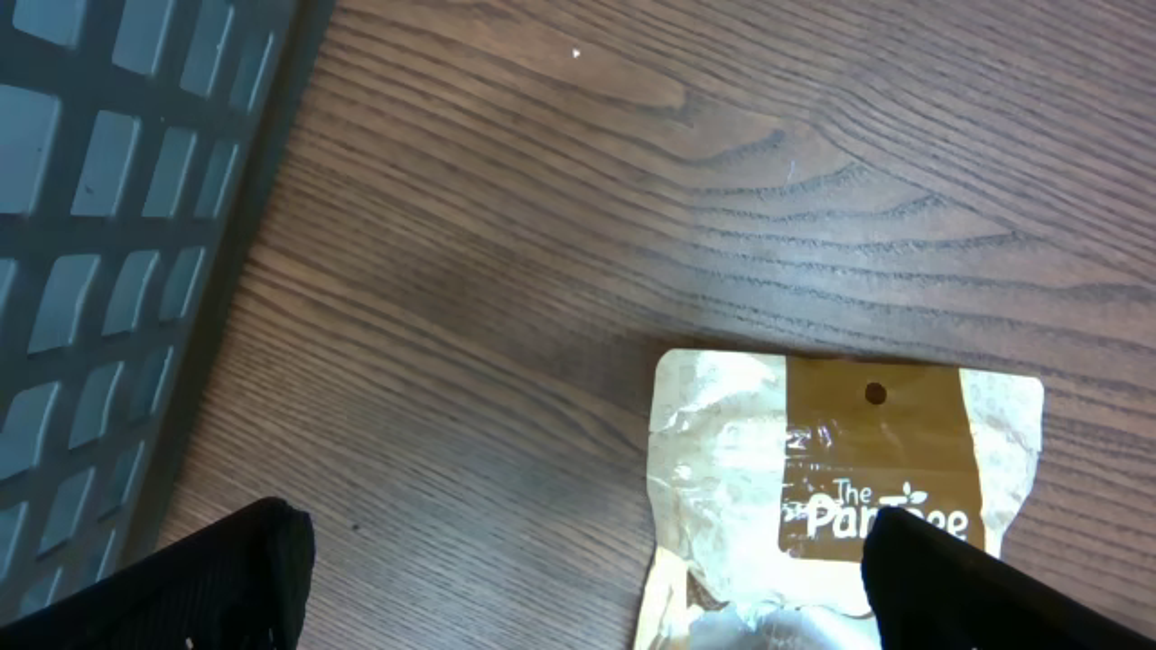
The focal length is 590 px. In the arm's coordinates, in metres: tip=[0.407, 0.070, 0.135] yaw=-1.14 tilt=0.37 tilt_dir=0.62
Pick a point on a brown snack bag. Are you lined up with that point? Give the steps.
Brown snack bag: at (801, 443)
Going straight down, the gripper lands at: (603, 377)
Gap right in the image: about 0.066 m
Gap up in the image: about -0.013 m
Image right, in the arm's axes = (cos(yaw), sin(yaw)) = (cos(-1.14), sin(-1.14)) = (0.418, -0.909)
Image up, in the arm's axes = (-sin(yaw), cos(yaw)) = (0.909, 0.418)
Move = gap right * image right + gap up * image up = 0.066 * (0.418, -0.909) + (-0.013) * (0.909, 0.418) = (0.016, -0.065) m
Goal = tip + move = (0.407, 0.070) + (0.016, -0.065) = (0.423, 0.005) m
Distance to move = sqrt(0.016^2 + (-0.065)^2) = 0.067 m
Lined up (within 0.02 m)? 0.067 >= 0.02, so no
